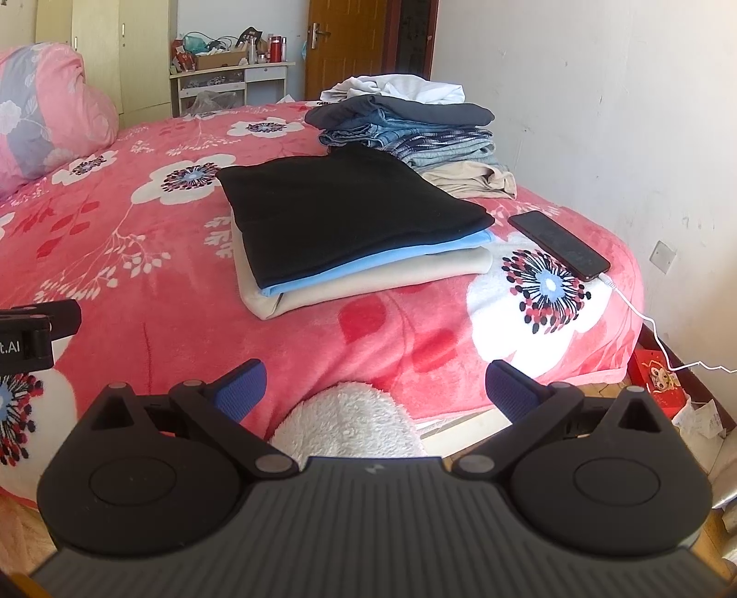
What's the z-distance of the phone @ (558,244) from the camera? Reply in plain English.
437 millimeters, roughly.

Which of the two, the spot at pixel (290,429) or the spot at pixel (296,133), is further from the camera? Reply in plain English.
I think the spot at pixel (296,133).

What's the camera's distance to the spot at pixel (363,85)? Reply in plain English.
I'd estimate 497 millimeters.

